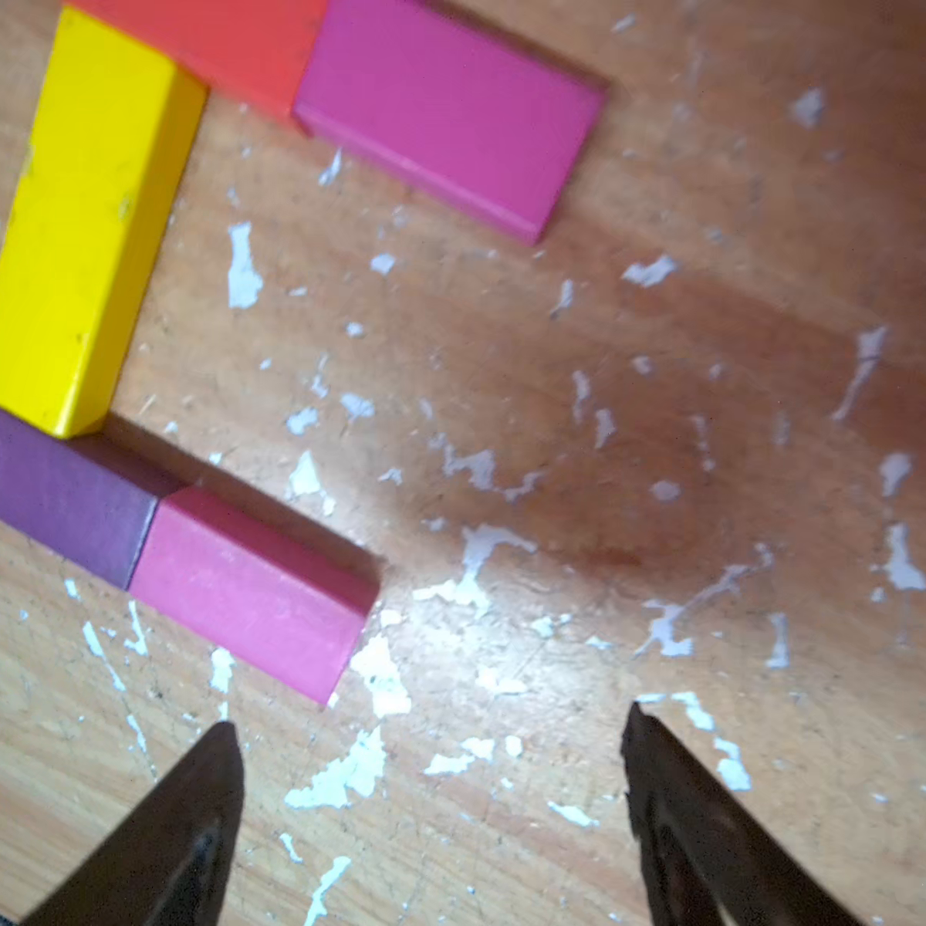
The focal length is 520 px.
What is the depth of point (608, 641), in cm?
14.2
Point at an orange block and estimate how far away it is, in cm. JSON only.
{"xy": [241, 43], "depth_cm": 11.6}
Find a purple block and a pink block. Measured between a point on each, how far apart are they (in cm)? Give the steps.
Purple block: pixel (76, 493), depth ≈ 13.8 cm
Pink block: pixel (416, 91), depth ≈ 11.3 cm
Offset across the image ≈ 12.3 cm
Depth offset = 13.8 − 11.3 = 2.5 cm
Straight-line distance = √(offset across the image² + depth offset²) = √(12.3² + 2.5²) = 12.6 cm
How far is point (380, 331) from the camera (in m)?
0.137
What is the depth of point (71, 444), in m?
0.139
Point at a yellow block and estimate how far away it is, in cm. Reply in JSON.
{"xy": [118, 117], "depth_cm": 12.4}
